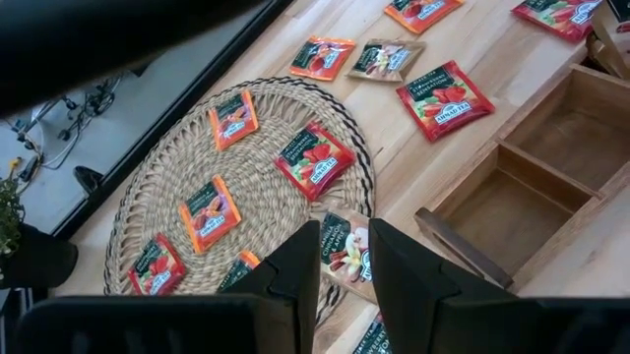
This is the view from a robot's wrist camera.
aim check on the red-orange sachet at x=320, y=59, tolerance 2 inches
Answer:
no
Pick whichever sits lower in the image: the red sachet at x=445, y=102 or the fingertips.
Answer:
the fingertips
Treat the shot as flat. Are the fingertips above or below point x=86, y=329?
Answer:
above
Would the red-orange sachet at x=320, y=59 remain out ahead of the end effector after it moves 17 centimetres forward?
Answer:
yes
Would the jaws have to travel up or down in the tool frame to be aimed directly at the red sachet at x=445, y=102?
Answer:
up
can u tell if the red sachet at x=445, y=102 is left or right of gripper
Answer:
right
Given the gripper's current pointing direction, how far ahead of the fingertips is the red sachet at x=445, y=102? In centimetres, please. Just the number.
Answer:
21.7
